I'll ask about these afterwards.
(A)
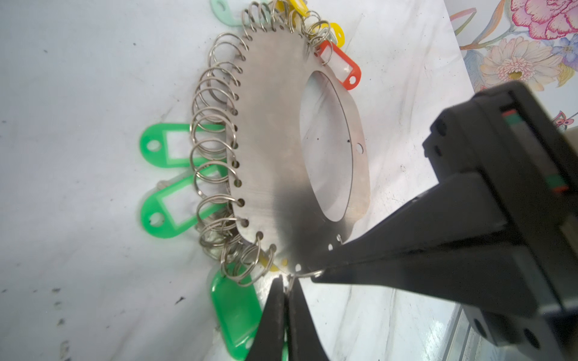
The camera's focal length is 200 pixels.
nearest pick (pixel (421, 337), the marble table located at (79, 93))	The marble table located at (79, 93).
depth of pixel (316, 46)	18.0 cm.
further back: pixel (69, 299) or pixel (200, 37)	Pixel (200, 37).
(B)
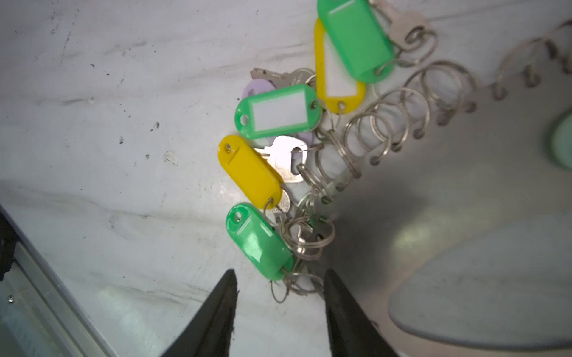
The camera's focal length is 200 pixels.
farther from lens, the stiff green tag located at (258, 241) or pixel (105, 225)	Pixel (105, 225).
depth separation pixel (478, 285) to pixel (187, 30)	4.1 cm.
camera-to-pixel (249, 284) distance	12.7 cm.
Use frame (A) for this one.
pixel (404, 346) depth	18.3 cm.
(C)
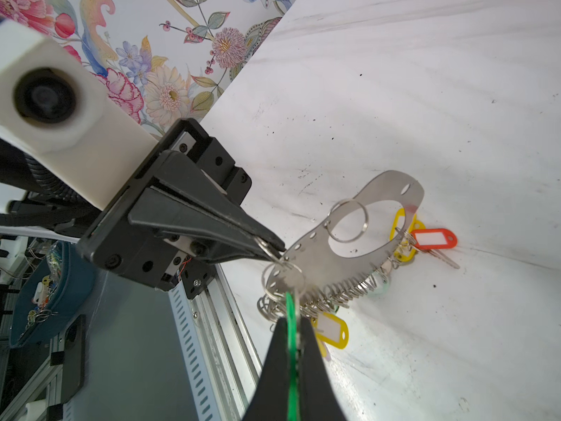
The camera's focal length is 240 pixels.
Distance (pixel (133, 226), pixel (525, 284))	31.7 cm.
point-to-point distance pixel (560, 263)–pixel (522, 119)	14.3 cm.
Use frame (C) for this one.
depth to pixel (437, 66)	30.6 cm.
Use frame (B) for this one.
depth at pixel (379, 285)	10.1 cm.
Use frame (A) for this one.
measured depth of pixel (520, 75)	48.0 cm.
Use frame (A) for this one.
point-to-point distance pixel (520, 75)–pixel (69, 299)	80.2 cm.
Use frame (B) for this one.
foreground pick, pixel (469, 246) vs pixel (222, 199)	Pixel (469, 246).
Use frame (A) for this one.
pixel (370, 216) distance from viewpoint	18.8 cm.
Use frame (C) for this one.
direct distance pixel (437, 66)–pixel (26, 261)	140.2 cm.
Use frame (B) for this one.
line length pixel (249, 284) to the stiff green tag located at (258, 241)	3.4 cm.
